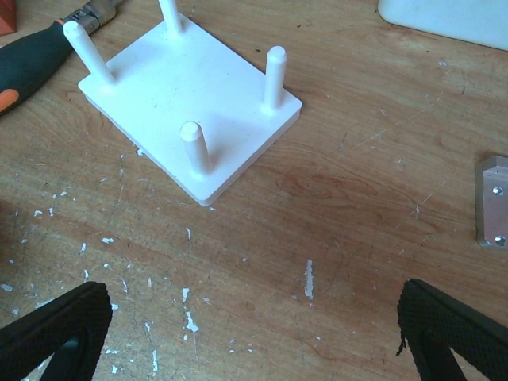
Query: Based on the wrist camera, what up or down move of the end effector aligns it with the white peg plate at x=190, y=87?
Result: Up by 0.031 meters.
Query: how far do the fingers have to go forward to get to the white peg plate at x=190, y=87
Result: 0.205 meters.
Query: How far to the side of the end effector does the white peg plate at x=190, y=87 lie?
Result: Left by 0.057 meters.
